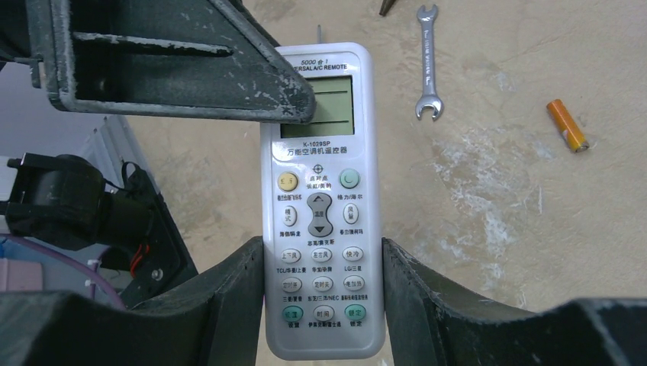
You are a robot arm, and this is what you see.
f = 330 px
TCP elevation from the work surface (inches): 5.5
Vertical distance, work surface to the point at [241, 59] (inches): 8.1
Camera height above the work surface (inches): 10.7
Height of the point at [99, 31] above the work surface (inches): 9.1
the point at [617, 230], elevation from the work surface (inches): 0.0
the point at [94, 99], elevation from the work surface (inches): 8.9
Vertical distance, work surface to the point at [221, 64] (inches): 8.2
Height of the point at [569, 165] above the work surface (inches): 0.0
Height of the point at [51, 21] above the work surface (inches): 9.5
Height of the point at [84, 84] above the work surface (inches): 9.0
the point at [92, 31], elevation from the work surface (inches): 9.2
